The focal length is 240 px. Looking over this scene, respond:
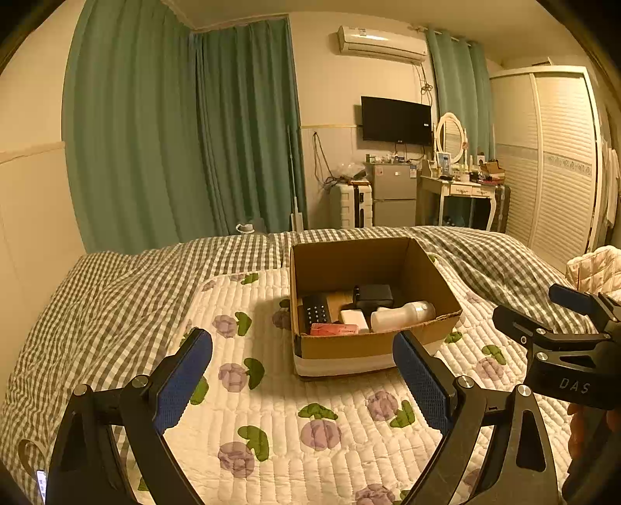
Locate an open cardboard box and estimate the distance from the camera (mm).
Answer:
(419, 268), 364 mm

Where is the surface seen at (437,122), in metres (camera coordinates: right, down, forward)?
(1.361, -1.439, 1.786)

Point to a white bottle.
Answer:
[404,315]

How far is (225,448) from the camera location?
193 millimetres

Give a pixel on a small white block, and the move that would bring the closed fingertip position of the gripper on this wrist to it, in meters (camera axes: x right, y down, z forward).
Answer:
(354,319), offset (0.082, 0.047, 0.226)

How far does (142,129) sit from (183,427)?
143.4 cm

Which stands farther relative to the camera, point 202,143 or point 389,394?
point 202,143

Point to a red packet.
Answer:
(334,329)

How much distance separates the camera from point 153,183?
114.4cm

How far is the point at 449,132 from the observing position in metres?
1.776

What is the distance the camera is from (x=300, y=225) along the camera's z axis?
230.4 centimetres

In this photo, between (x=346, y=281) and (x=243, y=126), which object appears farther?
(x=243, y=126)

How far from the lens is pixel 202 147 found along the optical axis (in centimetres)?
188.1

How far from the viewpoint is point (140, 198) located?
41.52 inches

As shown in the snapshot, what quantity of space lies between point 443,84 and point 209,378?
9.333ft

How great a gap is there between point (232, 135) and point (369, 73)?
1.435m

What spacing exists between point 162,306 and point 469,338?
53.9 cm

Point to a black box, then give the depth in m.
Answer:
[375,297], 0.372 m

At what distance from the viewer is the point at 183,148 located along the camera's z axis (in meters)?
1.538

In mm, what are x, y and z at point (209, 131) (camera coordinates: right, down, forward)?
(-858, -1254, 1858)

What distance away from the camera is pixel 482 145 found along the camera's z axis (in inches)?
71.31

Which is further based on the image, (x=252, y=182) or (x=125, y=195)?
(x=252, y=182)
